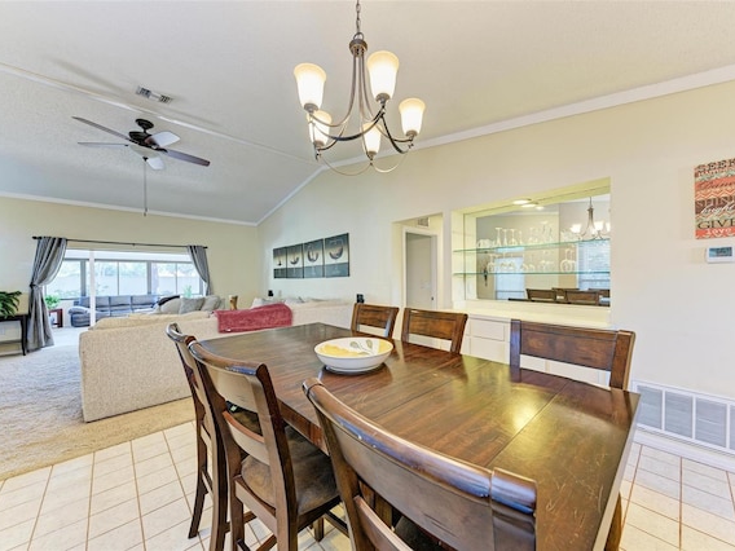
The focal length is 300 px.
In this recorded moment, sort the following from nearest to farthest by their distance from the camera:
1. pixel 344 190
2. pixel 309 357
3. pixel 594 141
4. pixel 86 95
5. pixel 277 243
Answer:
pixel 309 357 → pixel 594 141 → pixel 86 95 → pixel 344 190 → pixel 277 243

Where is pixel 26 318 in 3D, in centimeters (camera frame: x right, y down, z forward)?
(-531, 68, 495)

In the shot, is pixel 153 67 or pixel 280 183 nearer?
pixel 153 67

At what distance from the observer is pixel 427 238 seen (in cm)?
469

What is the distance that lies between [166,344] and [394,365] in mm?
2558

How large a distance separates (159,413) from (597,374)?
367 cm

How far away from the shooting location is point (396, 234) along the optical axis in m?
4.04

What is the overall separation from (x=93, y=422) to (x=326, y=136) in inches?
119

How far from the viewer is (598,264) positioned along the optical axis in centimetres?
255

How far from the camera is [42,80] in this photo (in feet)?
9.05

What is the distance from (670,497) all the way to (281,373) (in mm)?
2180

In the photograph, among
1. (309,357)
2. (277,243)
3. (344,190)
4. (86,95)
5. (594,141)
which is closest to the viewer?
(309,357)

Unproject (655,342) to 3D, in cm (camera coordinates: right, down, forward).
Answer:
(205, 47, 208)

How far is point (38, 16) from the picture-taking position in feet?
6.68

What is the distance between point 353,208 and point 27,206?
17.8ft

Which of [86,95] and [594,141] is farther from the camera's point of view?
[86,95]

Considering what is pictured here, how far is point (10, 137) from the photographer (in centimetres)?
371

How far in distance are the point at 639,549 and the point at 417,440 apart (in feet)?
4.69

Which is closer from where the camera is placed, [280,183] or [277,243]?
[280,183]

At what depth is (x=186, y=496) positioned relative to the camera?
5.79 feet

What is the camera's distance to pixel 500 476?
30 centimetres

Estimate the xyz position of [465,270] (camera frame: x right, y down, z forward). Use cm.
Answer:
(112, -5, 343)

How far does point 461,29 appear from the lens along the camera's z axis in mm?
1846
